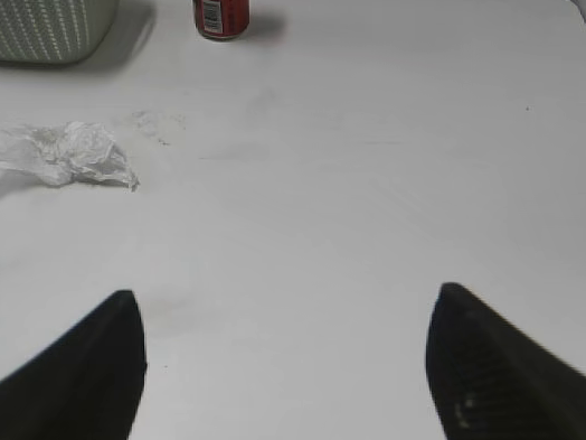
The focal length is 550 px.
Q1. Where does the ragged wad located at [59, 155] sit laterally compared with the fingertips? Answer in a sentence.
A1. With respect to the gripper tips, the lateral displacement of the ragged wad located at [59, 155] is 17.1 centimetres to the left.

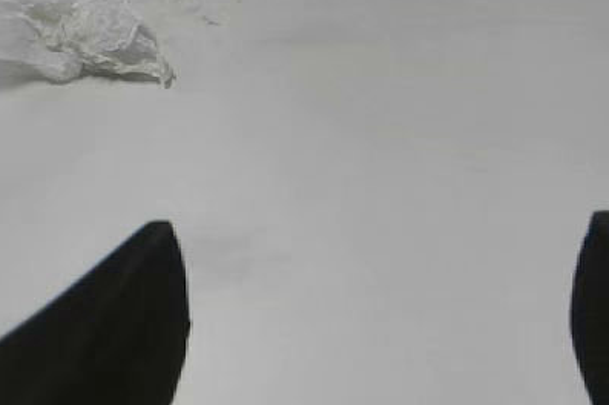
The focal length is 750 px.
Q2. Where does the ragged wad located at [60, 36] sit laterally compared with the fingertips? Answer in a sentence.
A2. With respect to the gripper tips, the lateral displacement of the ragged wad located at [60, 36] is 17.7 centimetres to the left.

